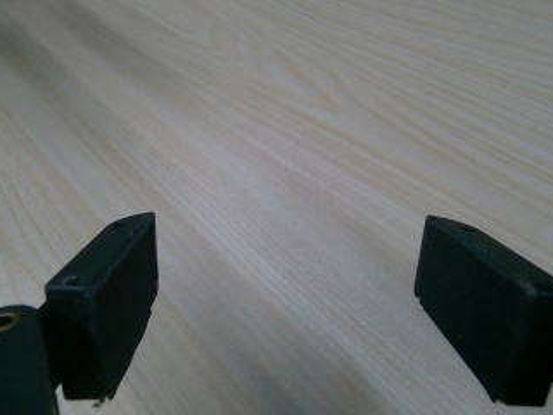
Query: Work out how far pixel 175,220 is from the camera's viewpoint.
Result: approx. 16.4cm
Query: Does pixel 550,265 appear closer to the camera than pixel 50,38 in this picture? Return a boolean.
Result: true
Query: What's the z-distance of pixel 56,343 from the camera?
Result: approx. 6.5cm
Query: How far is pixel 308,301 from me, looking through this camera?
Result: approx. 14.4cm
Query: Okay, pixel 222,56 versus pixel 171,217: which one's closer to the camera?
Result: pixel 171,217
